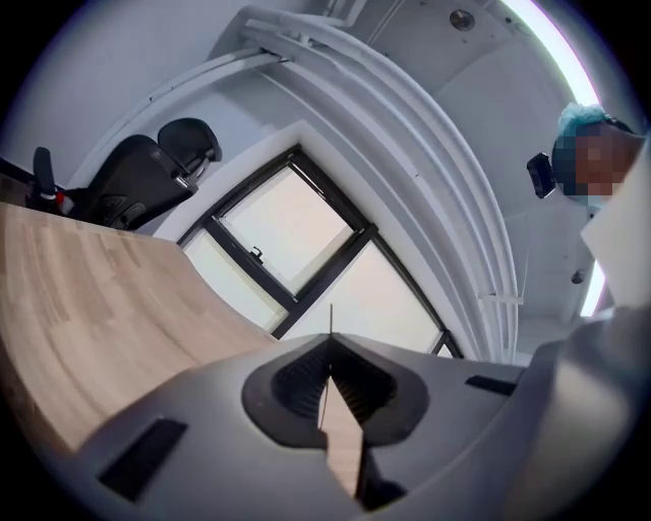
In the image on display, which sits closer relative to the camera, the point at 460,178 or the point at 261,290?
the point at 460,178

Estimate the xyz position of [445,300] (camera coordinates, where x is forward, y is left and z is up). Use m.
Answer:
(1.191, -1.103, -0.383)

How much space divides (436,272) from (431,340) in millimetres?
1044

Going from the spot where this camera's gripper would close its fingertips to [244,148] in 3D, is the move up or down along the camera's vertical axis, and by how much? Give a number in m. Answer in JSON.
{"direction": "up", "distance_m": 0.666}

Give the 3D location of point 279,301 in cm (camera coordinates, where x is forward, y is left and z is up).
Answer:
(99.0, 31.5, -28.5)

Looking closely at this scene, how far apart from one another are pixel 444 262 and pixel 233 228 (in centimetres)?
169.2

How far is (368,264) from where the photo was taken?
1269 millimetres

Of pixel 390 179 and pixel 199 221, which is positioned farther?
pixel 390 179

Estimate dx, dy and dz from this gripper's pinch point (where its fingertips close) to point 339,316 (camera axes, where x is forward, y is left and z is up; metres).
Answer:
(1.060, -0.097, -0.403)

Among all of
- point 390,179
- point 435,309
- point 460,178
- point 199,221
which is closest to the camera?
point 460,178

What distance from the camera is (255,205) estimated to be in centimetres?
101.0

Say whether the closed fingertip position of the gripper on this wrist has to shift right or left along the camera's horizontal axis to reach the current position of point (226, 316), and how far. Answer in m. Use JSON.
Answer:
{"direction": "left", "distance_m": 0.384}

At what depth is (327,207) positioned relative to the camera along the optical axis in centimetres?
116.7

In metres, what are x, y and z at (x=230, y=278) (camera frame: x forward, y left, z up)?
(0.931, 0.642, -0.127)

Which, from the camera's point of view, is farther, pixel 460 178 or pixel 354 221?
pixel 354 221

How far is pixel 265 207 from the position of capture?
1031 millimetres

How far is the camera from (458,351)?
1612 millimetres

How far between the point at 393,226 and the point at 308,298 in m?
0.790

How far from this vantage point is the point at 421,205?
990mm

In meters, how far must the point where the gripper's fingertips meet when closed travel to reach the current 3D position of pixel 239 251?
1.001

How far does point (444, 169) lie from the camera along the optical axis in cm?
67.4

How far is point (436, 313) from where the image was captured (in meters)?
1.466

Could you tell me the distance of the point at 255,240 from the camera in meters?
1.005

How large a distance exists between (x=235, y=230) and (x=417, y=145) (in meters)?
1.248

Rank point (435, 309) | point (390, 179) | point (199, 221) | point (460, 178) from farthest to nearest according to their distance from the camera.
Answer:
point (435, 309), point (390, 179), point (199, 221), point (460, 178)

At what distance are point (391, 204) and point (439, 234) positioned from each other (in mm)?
499

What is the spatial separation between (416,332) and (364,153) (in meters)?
1.760
